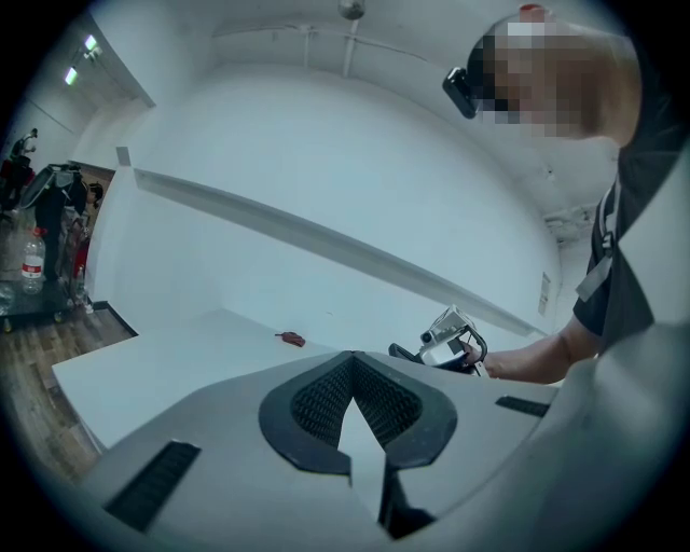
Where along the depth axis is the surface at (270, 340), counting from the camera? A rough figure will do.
about 78 centimetres
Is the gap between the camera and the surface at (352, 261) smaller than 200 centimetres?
yes
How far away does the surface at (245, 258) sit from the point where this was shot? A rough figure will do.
about 85 centimetres
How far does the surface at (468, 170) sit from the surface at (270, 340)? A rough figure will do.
about 163 centimetres
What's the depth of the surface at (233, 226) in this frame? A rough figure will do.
about 82 centimetres
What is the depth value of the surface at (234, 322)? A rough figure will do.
about 78 centimetres
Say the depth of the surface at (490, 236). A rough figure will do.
about 90 centimetres
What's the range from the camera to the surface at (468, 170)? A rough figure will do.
about 85 centimetres
